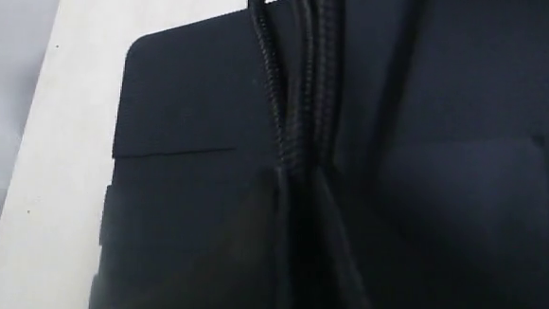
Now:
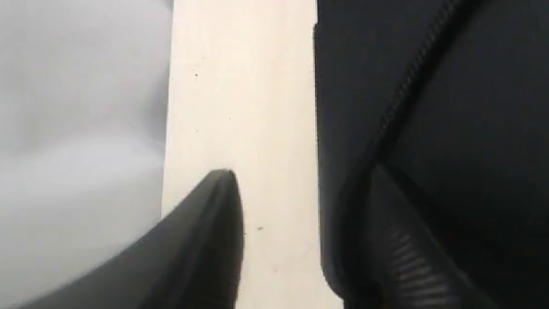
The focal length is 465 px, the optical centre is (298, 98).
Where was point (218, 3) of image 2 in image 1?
[61, 147]
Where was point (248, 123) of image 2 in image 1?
[64, 280]
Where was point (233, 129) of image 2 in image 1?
[50, 281]
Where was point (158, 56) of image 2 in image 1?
out of view
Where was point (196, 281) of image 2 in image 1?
on the gripper
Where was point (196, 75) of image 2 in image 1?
[29, 211]
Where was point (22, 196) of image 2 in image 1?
out of view
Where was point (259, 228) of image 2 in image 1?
out of view
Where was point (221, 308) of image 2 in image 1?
on the gripper
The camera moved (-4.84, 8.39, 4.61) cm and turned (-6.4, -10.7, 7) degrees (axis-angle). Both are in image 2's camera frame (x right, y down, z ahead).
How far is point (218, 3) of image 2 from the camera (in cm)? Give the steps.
In image 1: (61, 147)
Lens distortion: small
With the camera's turn undone = (61, 147) rotated by (6.4, 10.7, -7) degrees = (167, 114)
Parallax in y = 114 − 3 = 111 px
Pixels from centre = 114 − 98 = 16 px
Depth = (focal length × move down − pixels from centre × move ahead) / parallax = (465 × 8.39 − 16 × 4.61) / 111 = (3901.35 − 73.76) / 111 = 3827.59 / 111 = 34.5 cm
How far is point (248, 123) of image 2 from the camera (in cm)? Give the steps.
In image 1: (64, 280)
Lens distortion: small
With the camera's turn undone = (64, 280) rotated by (6.4, 10.7, -7) degrees = (189, 232)
Parallax in y = 232 − 123 = 109 px
Pixels from centre = 232 − 98 = 134 px
Depth = (focal length × move down − pixels from centre × move ahead) / parallax = (465 × 8.39 − 134 × 4.61) / 109 = (3901.35 − 617.74) / 109 = 3283.61 / 109 = 30.1 cm
